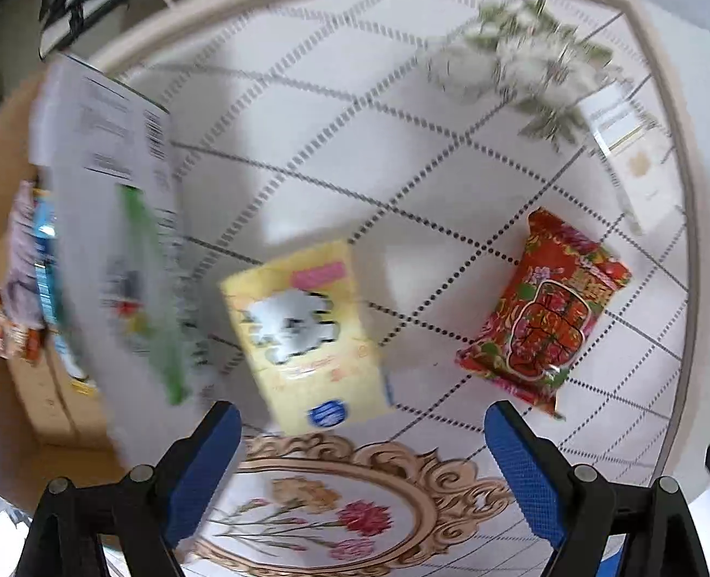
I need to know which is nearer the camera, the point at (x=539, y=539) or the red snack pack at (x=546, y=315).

the red snack pack at (x=546, y=315)

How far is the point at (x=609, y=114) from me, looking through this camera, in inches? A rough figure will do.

about 6 in

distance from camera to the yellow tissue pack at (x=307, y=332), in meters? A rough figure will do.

about 0.15 m

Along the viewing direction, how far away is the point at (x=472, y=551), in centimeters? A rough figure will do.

about 23 cm

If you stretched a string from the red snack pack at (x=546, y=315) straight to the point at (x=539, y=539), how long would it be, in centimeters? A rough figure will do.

about 27 cm

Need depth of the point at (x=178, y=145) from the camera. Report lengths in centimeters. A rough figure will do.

about 18 cm

